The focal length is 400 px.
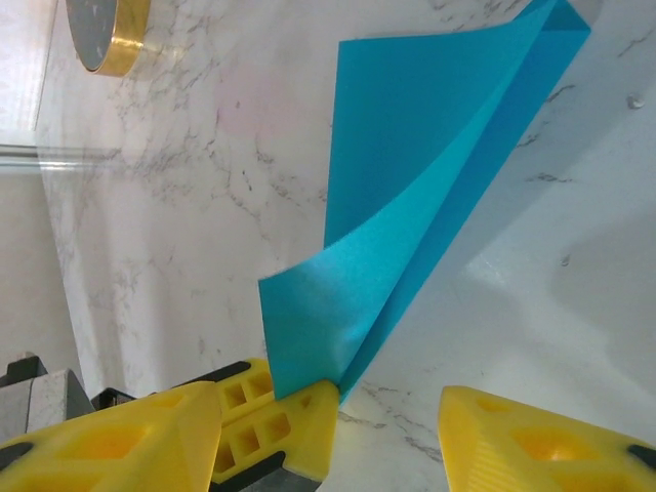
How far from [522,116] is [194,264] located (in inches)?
8.92

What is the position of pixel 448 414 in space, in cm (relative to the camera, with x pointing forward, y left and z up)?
(8.6, -2.6, -3.6)

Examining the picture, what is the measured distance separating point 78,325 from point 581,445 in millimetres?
677

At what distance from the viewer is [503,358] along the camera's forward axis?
12.3cm

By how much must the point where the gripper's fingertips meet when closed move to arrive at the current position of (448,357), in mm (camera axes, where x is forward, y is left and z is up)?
(45, -41, -1)

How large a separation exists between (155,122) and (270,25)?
5.89 inches

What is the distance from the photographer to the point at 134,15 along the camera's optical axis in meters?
0.28

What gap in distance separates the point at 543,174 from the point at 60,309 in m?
0.79

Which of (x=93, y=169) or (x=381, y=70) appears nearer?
(x=381, y=70)

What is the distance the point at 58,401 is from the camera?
0.393 feet

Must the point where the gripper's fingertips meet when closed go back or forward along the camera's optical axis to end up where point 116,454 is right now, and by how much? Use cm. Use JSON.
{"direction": "back", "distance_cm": 2.0}

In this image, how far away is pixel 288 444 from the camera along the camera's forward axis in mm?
153

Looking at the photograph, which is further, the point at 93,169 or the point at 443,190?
the point at 93,169

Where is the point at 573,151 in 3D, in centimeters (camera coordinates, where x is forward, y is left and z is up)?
(10.3, -6.3, 2.5)

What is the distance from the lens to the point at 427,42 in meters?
0.13

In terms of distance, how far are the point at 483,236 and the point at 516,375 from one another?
4.3 centimetres

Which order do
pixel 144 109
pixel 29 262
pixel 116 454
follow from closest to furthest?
pixel 116 454
pixel 144 109
pixel 29 262

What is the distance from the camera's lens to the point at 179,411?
0.245 ft

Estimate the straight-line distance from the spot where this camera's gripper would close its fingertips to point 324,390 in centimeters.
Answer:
7.9

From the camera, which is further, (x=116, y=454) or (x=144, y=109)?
(x=144, y=109)

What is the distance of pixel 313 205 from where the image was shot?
179mm

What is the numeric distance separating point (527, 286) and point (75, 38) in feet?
1.36

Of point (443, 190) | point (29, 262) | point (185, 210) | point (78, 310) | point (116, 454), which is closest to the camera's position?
point (116, 454)

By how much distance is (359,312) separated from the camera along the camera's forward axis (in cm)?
13.7

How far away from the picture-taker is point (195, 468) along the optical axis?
0.257 ft

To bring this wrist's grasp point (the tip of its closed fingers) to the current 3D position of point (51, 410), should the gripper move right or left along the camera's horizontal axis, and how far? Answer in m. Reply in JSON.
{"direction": "left", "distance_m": 0.080}

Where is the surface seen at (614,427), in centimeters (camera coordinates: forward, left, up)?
(10.4, -7.5, -4.6)
